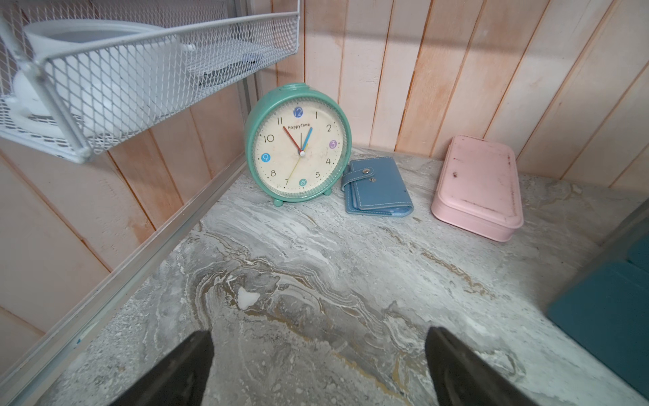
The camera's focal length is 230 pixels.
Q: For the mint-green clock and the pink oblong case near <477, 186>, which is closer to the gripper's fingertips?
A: mint-green clock
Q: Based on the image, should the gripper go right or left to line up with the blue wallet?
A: right
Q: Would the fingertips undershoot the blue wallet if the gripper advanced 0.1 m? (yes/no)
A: Yes.
